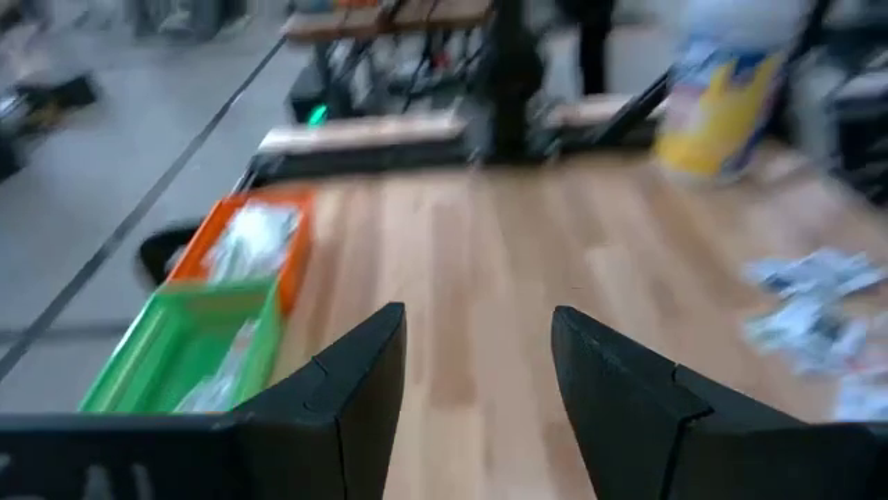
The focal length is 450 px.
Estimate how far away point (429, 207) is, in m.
0.56
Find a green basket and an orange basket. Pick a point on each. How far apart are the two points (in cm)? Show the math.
Green basket: at (174, 346), depth ≈ 39.8 cm
Orange basket: at (297, 196), depth ≈ 50.7 cm
Gap in the image plane ≈ 16.5 cm
Depth gap = 50.7 − 39.8 = 10.9 cm
Straight-line distance = √(gap in the image plane² + depth gap²) = √(16.5² + 10.9²) = 19.8 cm
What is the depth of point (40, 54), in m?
4.22
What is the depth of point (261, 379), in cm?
36.3
